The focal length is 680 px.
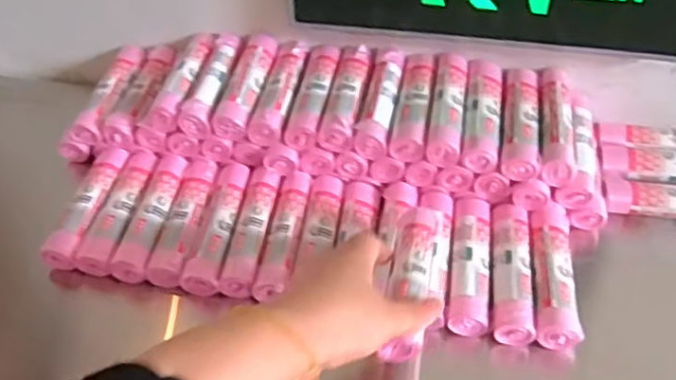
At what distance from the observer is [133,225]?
1.856 feet

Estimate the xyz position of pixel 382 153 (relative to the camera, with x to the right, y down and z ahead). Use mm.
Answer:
(37, -30, 572)

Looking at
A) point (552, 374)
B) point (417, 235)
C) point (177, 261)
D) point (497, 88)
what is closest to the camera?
point (417, 235)

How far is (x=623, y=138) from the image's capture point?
0.628 m

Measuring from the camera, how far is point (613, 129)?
2.092 ft

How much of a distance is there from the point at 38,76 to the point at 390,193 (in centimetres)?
44.2

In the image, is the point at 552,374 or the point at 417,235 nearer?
the point at 417,235

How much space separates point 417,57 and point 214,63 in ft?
0.620

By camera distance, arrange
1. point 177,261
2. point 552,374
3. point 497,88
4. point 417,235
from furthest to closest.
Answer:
point 552,374 → point 497,88 → point 177,261 → point 417,235

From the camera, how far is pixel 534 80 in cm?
61.6

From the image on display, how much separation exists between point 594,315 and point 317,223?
1.225 feet

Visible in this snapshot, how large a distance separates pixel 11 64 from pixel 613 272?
2.288ft

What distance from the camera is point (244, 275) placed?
20.63 inches

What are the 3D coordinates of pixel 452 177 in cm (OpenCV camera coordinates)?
(9.6, -1.0, 57.1)

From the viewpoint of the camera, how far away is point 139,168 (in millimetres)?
614

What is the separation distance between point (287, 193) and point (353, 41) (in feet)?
0.547

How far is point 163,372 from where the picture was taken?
0.290m

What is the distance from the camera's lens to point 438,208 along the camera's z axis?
1.910ft

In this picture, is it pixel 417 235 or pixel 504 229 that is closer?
pixel 417 235

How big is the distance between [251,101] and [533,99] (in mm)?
247

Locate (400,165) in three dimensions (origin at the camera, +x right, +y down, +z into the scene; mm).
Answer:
(53, -21, 577)

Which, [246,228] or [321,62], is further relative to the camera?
[321,62]

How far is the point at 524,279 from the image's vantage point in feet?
1.701
